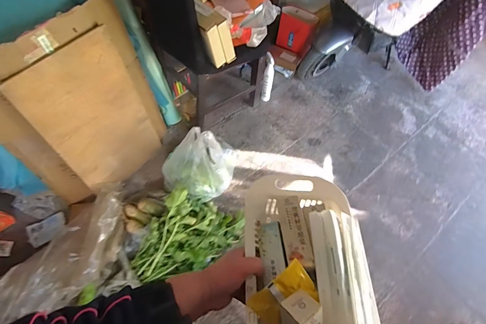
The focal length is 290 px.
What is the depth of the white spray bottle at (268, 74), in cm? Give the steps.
Endpoints: (271, 54), (263, 101)
Physical span ~ 29.7 cm
Span in pixels = sqrt((271 - 263)**2 + (101 - 54)**2) = 48 px
Depth = focal length * physical span / span in pixels = 290 * 29.7 / 48 = 179.4 cm
